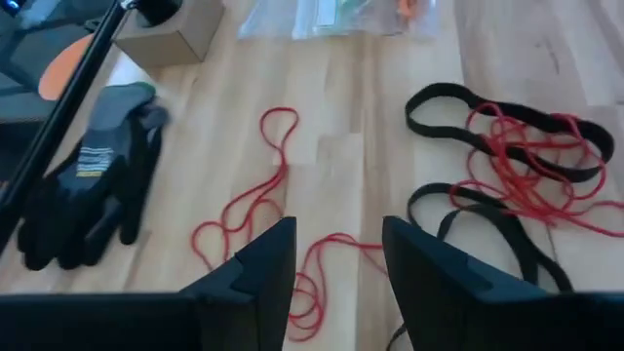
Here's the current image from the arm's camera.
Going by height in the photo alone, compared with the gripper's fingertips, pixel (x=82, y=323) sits lower.
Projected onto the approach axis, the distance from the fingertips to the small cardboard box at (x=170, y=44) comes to 0.327 meters.
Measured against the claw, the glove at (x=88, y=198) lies left.
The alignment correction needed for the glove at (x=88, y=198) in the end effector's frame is 0.247 meters left and 0.076 meters down.
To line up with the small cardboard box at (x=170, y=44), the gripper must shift left.
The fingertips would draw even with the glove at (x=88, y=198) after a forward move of 0.203 meters.
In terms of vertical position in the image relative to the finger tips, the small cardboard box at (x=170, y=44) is further up.
